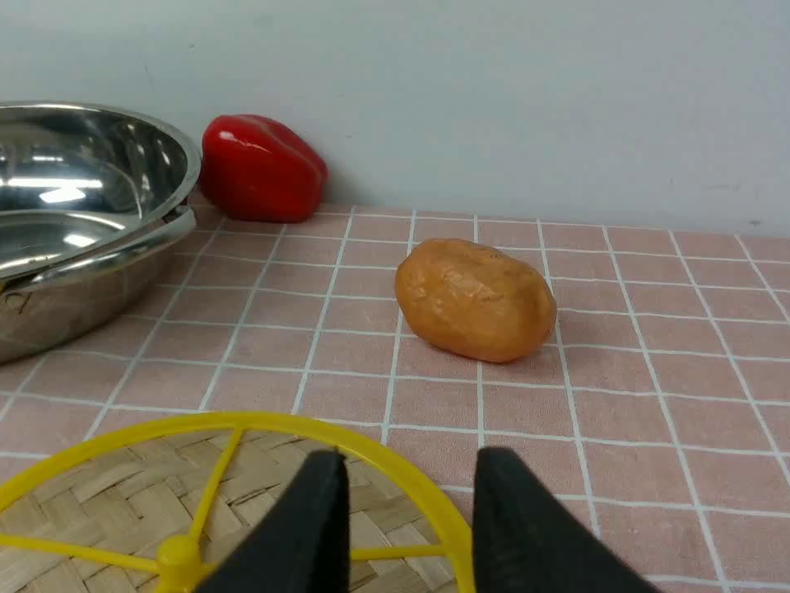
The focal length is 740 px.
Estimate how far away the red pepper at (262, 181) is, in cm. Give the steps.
Actual size ≈ 6.9 cm
Endpoints: (259, 220), (268, 119)
Apparent size = √((268 − 259)² + (220 − 119)²) = 101 px
Distance from the camera = focal length × actual size / apparent size = 740 × 6.9 / 101 = 50.6 cm
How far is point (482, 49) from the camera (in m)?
0.486
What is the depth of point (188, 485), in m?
0.302
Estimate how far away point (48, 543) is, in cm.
27.7
